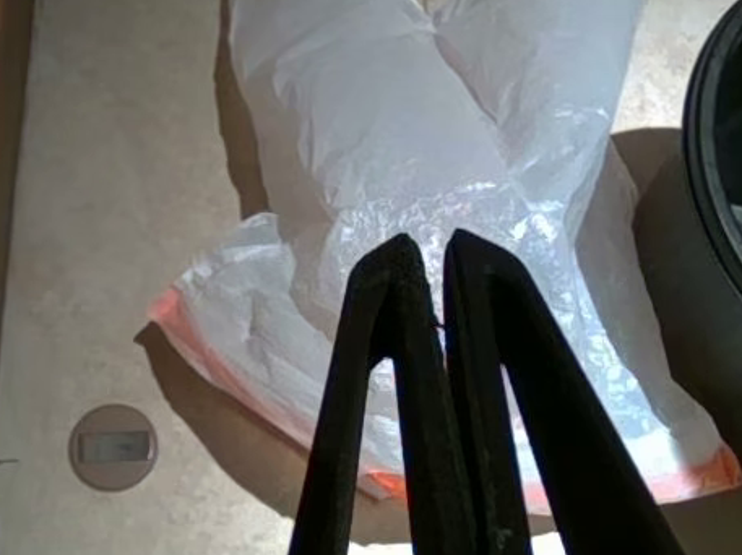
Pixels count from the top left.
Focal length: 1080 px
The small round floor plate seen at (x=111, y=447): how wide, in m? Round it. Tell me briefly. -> The width across the small round floor plate seen at (x=111, y=447) works out to 0.06m.
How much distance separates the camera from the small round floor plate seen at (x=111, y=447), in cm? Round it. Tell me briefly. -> The distance from the camera to the small round floor plate seen at (x=111, y=447) is 77cm.
